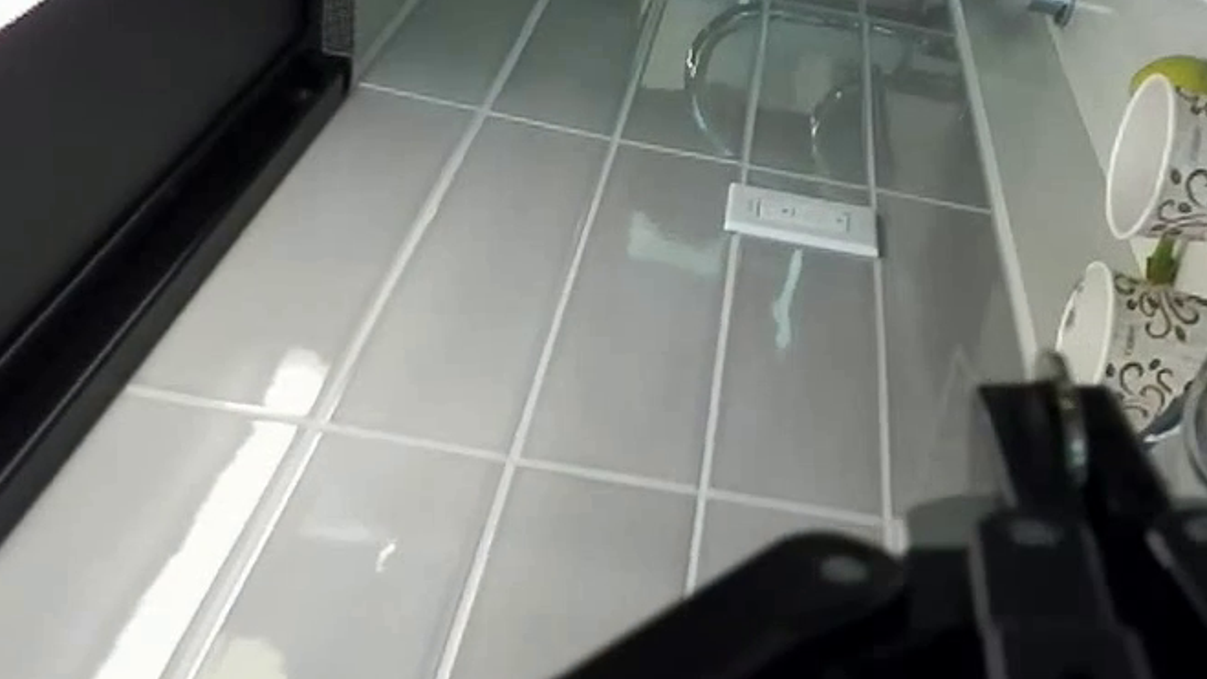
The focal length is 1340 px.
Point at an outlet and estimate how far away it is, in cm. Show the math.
Position in the image: (773, 215)
Opposite edges: (727, 206), (877, 234)
Size in the image = sqrt((877 - 727)^2 + (234 - 206)^2) = 153 px
Actual size ≈ 11.4 cm
Distance from the camera = focal length * actual size / size in the image = 1340 * 11.4 / 153 = 99.8 cm
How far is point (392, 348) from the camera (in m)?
0.76
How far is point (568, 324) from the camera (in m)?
0.82
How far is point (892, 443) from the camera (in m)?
0.79
